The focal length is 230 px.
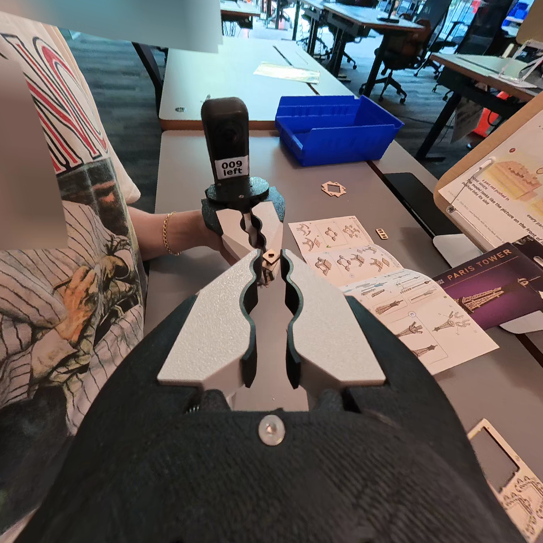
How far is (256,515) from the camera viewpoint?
0.039m

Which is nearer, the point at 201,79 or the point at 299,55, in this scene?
the point at 201,79

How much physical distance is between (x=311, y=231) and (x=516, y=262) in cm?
31.1

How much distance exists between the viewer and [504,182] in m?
0.353

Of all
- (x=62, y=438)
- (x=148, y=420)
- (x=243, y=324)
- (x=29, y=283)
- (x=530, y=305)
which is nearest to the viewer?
(x=148, y=420)

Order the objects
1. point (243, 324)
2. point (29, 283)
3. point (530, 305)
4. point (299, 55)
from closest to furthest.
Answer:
1. point (243, 324)
2. point (29, 283)
3. point (530, 305)
4. point (299, 55)

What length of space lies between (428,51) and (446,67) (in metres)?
3.587

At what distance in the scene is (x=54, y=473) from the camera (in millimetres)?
223

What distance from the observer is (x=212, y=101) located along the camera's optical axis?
21.4 cm

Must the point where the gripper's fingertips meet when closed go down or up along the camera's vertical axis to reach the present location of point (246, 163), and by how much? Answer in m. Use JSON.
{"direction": "up", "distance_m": 0.114}

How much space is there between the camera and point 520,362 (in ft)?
1.153

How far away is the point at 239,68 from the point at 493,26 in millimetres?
4075

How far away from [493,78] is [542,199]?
1.750 metres

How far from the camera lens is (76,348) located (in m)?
0.220

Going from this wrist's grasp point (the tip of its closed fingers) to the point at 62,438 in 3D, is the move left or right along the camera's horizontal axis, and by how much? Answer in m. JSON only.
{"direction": "left", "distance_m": 0.205}

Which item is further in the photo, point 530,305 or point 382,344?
point 530,305

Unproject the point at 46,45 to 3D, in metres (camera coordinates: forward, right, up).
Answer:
(0.209, -0.207, 0.207)

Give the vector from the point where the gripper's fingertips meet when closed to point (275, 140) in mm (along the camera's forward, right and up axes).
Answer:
(556, 12, 394)

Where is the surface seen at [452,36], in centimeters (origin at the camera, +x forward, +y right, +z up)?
(382.2, 304.3, 394.9)

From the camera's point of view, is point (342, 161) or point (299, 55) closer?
point (342, 161)

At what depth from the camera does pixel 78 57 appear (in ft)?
10.309

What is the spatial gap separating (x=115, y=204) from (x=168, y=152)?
0.417m

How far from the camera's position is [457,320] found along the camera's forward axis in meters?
0.315

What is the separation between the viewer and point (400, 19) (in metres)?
2.581

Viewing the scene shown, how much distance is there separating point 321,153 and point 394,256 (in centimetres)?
34.0

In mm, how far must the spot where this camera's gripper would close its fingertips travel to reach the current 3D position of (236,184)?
156

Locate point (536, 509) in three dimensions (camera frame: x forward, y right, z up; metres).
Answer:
(0.249, 0.290, -0.260)
